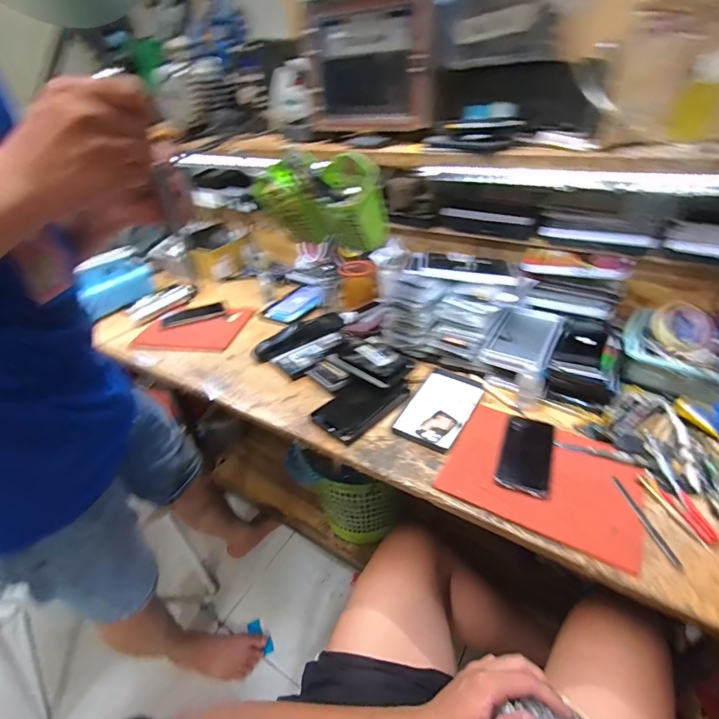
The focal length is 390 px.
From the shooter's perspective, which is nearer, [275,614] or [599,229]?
[599,229]

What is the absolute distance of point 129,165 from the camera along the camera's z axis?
366mm

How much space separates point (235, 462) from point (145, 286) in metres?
0.621

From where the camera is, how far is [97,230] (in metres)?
0.527

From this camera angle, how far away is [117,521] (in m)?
0.551

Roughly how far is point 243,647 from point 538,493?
85.7cm

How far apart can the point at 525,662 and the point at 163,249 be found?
4.445ft

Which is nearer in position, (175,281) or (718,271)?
(718,271)

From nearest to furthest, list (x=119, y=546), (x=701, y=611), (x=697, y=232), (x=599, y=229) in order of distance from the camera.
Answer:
1. (x=701, y=611)
2. (x=119, y=546)
3. (x=697, y=232)
4. (x=599, y=229)

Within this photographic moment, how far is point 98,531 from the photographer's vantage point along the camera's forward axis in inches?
20.19

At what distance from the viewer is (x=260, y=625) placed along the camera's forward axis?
104.1 cm

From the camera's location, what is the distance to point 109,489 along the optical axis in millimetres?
521

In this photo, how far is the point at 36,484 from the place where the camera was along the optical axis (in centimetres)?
45.8

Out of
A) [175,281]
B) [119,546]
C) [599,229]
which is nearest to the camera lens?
[119,546]

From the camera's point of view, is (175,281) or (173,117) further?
(175,281)

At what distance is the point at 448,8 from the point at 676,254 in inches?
20.37

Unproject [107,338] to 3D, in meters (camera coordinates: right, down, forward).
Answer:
(-0.611, -0.048, 0.953)

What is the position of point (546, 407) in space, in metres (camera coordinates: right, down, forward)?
(0.320, 0.083, 0.670)

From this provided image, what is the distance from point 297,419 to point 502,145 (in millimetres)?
516

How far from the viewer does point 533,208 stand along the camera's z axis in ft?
2.457

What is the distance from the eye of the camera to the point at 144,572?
625 millimetres

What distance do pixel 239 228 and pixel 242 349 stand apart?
616 millimetres

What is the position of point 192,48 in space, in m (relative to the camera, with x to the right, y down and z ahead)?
(-0.341, -0.634, 0.824)
